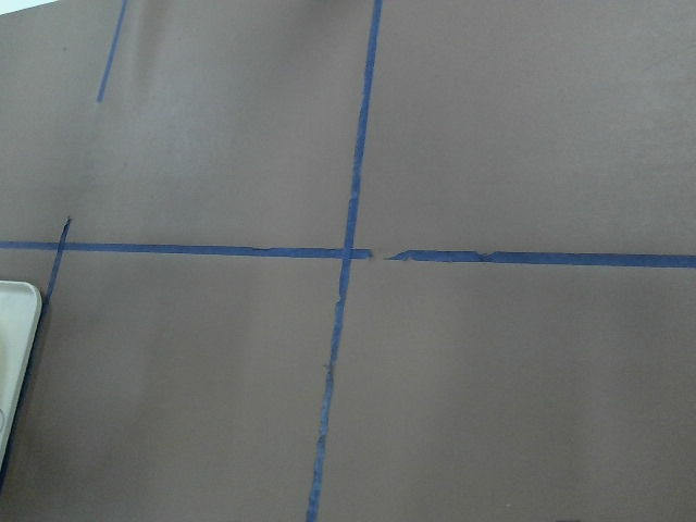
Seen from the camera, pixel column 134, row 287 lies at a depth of 0.584 m.
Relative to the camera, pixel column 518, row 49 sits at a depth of 0.482 m.
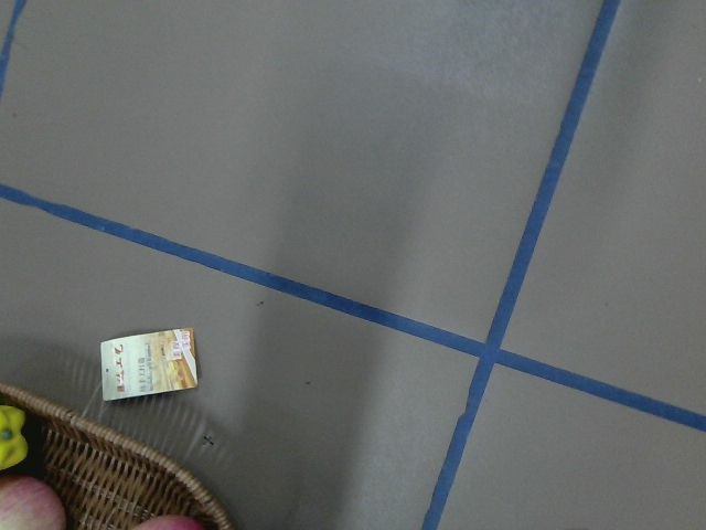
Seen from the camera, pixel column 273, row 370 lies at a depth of 0.354 m.
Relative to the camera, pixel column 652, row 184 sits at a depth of 0.320 m.
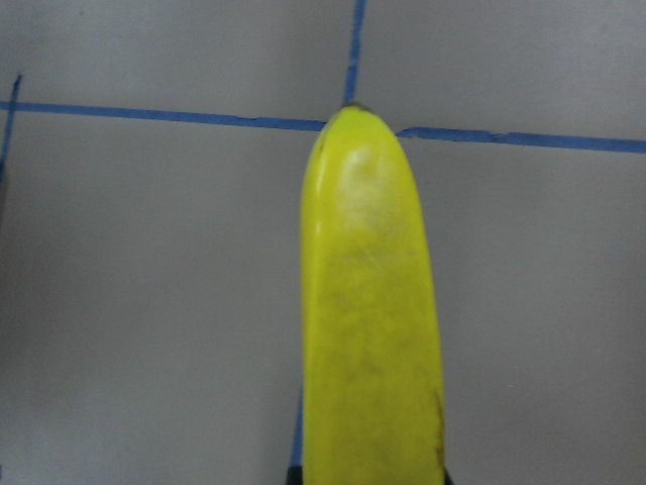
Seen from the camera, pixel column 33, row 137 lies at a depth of 0.530 m.
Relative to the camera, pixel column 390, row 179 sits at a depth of 0.139 m.
